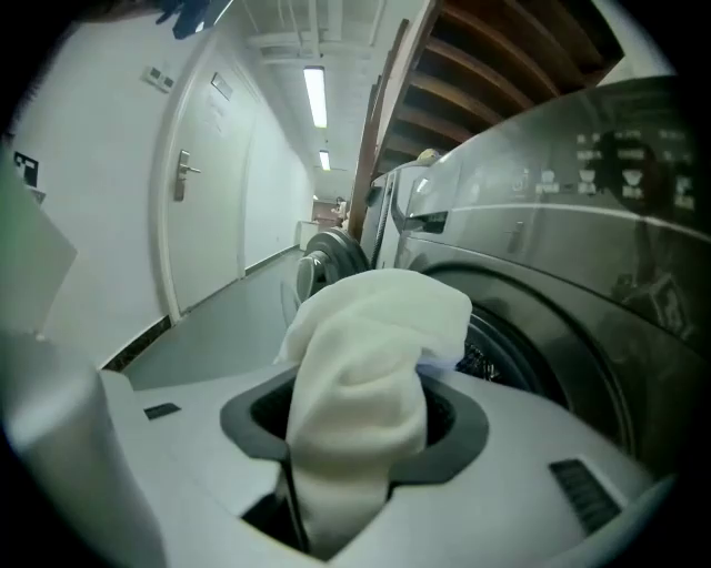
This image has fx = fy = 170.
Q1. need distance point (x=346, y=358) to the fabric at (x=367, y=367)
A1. 0.01 m

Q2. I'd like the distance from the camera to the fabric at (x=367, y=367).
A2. 0.07 m

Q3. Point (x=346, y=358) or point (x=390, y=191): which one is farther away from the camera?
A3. point (x=390, y=191)

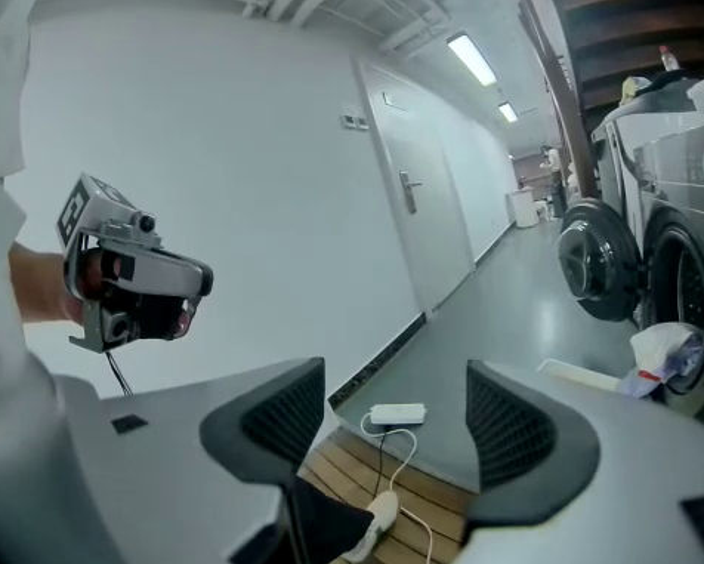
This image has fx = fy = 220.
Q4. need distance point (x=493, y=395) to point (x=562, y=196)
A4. 5.13 m

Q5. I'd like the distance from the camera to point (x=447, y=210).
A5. 1.93 m

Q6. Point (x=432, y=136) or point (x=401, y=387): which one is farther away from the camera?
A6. point (x=432, y=136)

